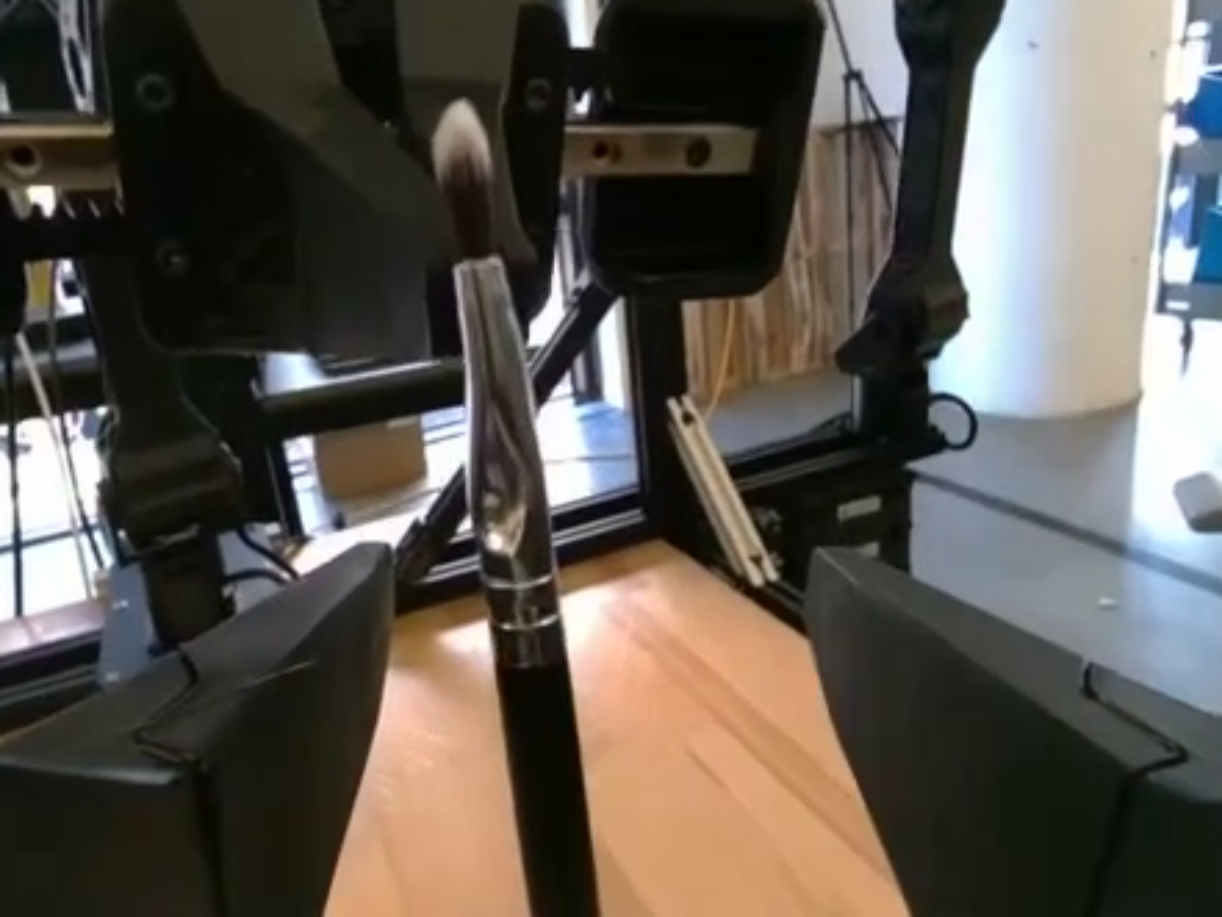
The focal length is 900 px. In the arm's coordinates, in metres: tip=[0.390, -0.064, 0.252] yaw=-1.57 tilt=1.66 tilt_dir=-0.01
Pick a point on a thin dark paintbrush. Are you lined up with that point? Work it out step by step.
Thin dark paintbrush: at (527, 644)
Spot straight below the gripper: below the picture
Gap right in the picture ≈ -0.009 m
Gap up in the picture ≈ -0.020 m (measured parallel to the ground, though from here the point appears above the landing spot)
Picture right, in the arm's axes = (cos(yaw), sin(yaw)) = (cos(-1.57), sin(-1.57)) = (0.001, -1.000)
Picture up, in the arm's axes = (-sin(yaw), cos(yaw)) = (1.000, 0.001)
Move = gap right × picture right + gap up × picture up = -0.009 × (0.001, -1.000) + (-0.020) × (1.000, 0.001) = (-0.020, 0.009) m
New position = tip + move = (0.390, -0.064) + (-0.020, 0.009) = (0.370, -0.055) m
Length of the move = √((-0.020)² + 0.009²) = 0.022 m
Lined up (within 0.02 m)? 0.022 ≥ 0.02, so no
